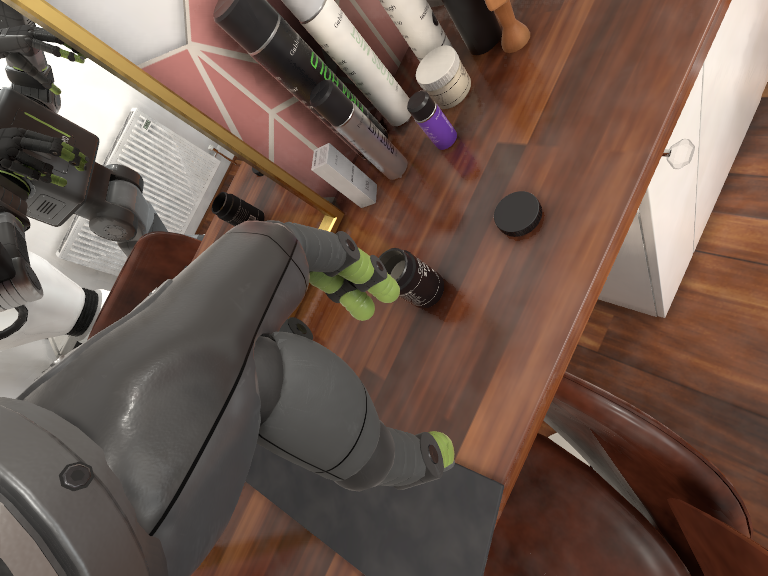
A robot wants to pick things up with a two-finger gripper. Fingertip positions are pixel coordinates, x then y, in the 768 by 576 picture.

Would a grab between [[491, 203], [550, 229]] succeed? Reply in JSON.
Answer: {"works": true}

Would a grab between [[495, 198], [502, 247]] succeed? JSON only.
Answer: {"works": false, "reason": "slips"}

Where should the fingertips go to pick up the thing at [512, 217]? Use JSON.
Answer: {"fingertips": [[491, 234], [547, 196]]}

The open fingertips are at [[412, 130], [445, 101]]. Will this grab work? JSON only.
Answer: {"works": true}

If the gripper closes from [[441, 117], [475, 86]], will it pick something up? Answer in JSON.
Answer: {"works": false, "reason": "finger_hits_object"}

